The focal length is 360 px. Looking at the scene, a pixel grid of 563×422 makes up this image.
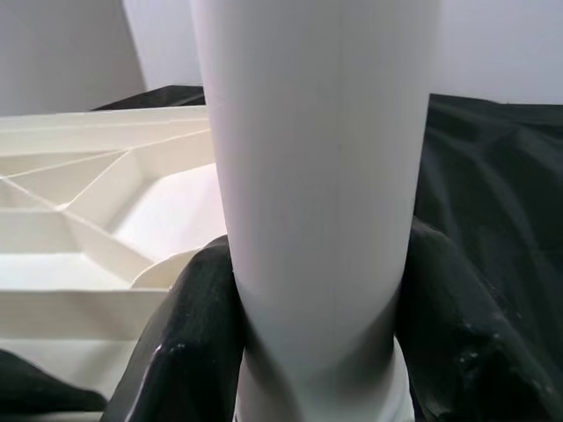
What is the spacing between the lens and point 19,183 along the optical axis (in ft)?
0.846

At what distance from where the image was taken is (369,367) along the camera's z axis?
0.230 feet

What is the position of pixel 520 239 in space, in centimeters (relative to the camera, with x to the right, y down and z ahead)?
(15.7, 2.1, 23.1)

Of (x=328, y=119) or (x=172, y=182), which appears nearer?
(x=328, y=119)

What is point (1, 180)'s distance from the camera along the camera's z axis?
0.244 metres

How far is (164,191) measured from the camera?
0.911ft

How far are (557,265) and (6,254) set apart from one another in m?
0.333

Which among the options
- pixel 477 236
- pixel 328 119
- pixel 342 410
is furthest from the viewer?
pixel 477 236

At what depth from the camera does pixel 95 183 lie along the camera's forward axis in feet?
0.803

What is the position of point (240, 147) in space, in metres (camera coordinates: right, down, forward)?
(-0.006, -0.010, 0.056)

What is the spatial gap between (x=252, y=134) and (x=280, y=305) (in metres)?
0.030

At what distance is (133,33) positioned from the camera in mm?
829

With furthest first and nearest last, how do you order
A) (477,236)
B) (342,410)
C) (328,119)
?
(477,236) → (342,410) → (328,119)

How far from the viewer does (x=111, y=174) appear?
0.866ft

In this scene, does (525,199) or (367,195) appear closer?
(367,195)

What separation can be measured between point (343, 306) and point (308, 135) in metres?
0.030

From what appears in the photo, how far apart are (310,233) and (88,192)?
0.224 m

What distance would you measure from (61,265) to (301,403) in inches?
7.59

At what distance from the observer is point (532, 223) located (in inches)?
9.76

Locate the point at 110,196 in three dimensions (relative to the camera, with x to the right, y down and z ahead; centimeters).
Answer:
(-12.3, -0.8, 25.4)

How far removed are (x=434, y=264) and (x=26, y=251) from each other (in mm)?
242

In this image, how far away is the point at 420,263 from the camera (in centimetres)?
6.5

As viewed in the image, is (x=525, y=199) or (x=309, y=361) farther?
(x=525, y=199)
